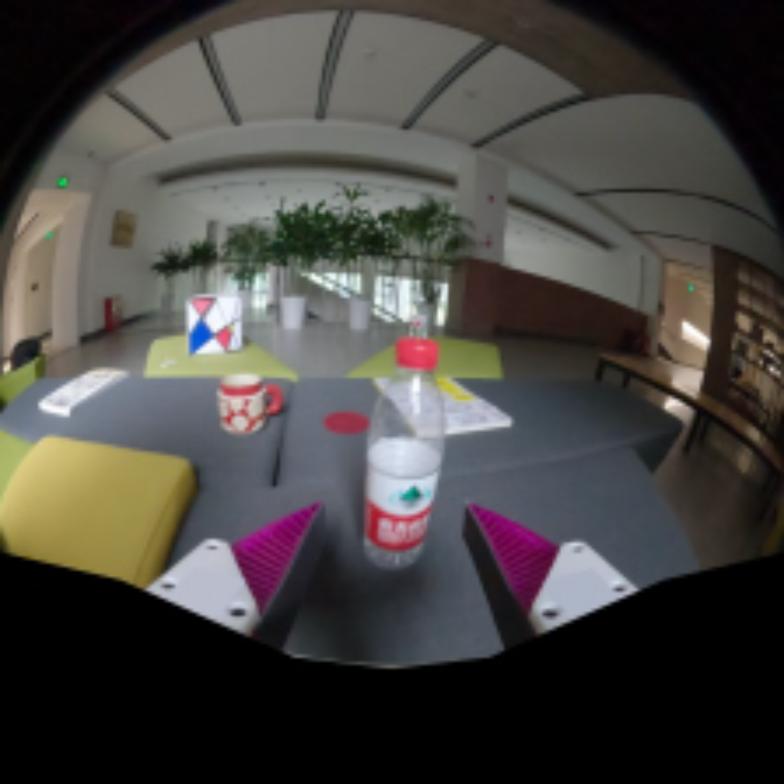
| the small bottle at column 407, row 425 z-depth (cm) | 23.2 |
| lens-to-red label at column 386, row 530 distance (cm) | 26.0 |
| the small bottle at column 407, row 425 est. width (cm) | 5.7 |
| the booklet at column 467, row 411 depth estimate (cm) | 68.3 |
